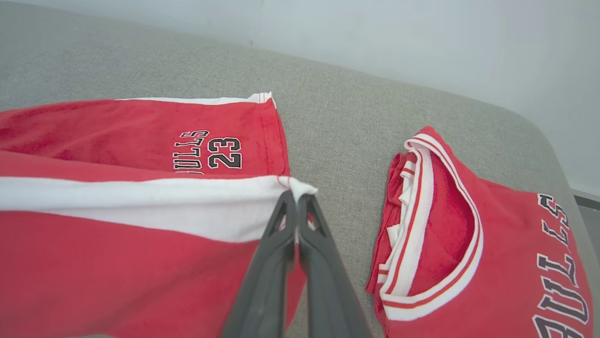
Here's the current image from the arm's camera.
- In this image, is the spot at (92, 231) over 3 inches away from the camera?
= Yes.
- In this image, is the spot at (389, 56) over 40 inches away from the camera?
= No.
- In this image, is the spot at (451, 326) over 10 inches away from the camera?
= No.
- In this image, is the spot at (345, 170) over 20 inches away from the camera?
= No.
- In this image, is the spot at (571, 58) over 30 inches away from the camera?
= No.
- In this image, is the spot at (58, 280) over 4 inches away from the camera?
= Yes.
